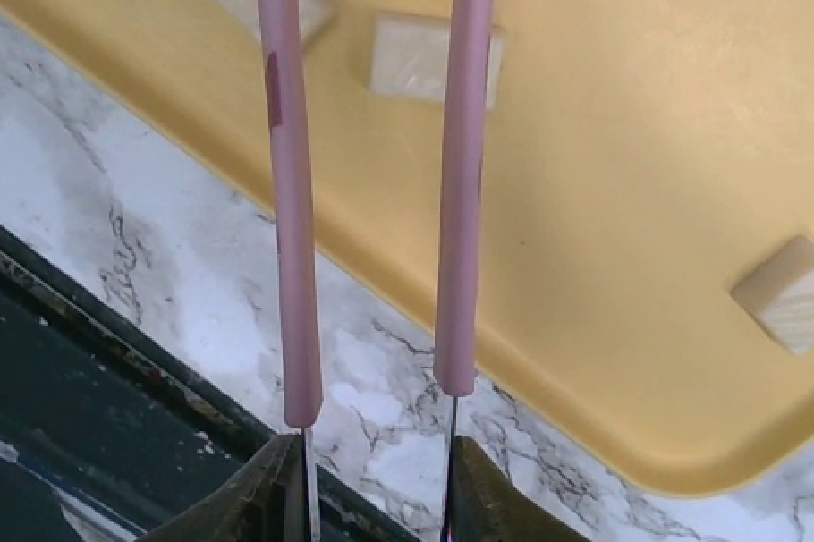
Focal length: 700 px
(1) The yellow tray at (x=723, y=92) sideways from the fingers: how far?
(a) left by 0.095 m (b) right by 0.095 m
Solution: b
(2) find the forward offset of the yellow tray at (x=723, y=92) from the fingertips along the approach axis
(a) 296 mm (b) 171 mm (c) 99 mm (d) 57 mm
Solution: c
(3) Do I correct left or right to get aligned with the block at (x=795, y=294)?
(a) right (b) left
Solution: a
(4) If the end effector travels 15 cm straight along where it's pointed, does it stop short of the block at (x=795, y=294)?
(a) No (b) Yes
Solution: a
